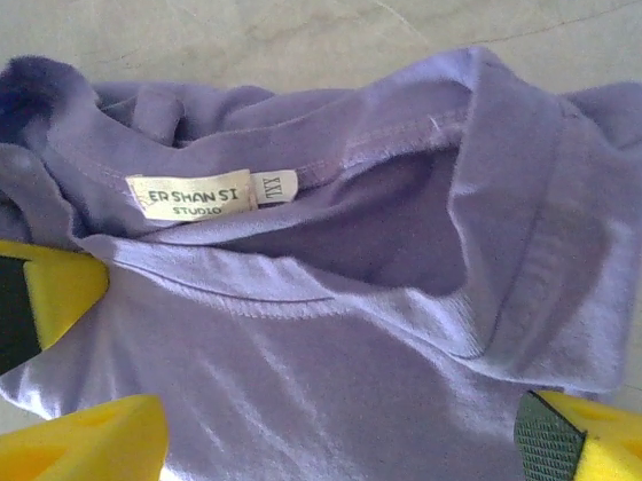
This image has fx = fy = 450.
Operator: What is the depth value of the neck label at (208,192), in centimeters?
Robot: Maybe 13.9cm.
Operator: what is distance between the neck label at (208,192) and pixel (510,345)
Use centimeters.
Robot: I get 9.6cm.
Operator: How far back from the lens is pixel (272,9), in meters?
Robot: Its depth is about 0.172m.
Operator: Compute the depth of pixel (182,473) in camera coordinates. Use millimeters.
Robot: It's roughly 154mm from the lens.
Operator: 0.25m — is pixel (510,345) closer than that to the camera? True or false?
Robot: true
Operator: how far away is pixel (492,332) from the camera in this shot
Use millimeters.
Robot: I'd estimate 110mm.
